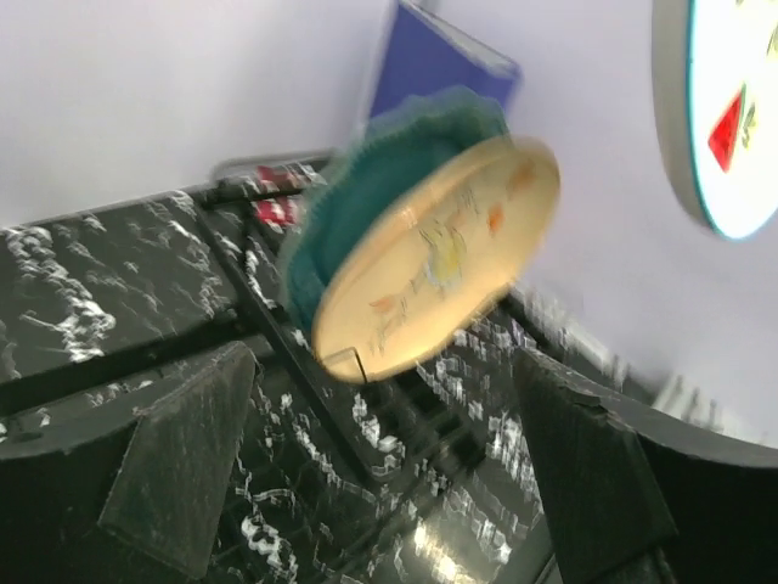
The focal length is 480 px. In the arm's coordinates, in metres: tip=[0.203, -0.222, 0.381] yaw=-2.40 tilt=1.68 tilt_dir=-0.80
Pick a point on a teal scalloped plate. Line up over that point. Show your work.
Teal scalloped plate: at (377, 195)
Where the gripper would land: below the image
Gap right in the image ≈ 0.005 m
Gap up in the image ≈ 0.168 m
Image right, in the arm's axes = (cos(yaw), sin(yaw)) = (cos(-2.40), sin(-2.40)) = (-0.737, -0.675)
Image up, in the arm's axes = (-sin(yaw), cos(yaw)) = (0.675, -0.737)
Move = gap right · image right + gap up · image up = 0.005 · (-0.737, -0.675) + 0.168 · (0.675, -0.737) = (0.110, -0.127) m
Goal = tip + move = (0.203, -0.222) + (0.110, -0.127) = (0.313, -0.349) m
Distance to move = √(0.110² + (-0.127)²) = 0.168 m
Already lined up (within 0.02 m)? 0.168 ≥ 0.02, so no
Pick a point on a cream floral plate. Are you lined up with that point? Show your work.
Cream floral plate: at (426, 262)
Where the gripper would land: below the image
Gap right in the image ≈ 0.048 m
Gap up in the image ≈ 0.159 m
Image right, in the arm's axes = (cos(yaw), sin(yaw)) = (cos(-2.40), sin(-2.40)) = (-0.737, -0.675)
Image up, in the arm's axes = (-sin(yaw), cos(yaw)) = (0.675, -0.737)
Move = gap right · image right + gap up · image up = 0.048 · (-0.737, -0.675) + 0.159 · (0.675, -0.737) = (0.072, -0.150) m
Goal = tip + move = (0.203, -0.222) + (0.072, -0.150) = (0.275, -0.372) m
Distance to move = √(0.072² + (-0.150)²) = 0.166 m
Lined up (within 0.02 m)? 0.166 ≥ 0.02, so no
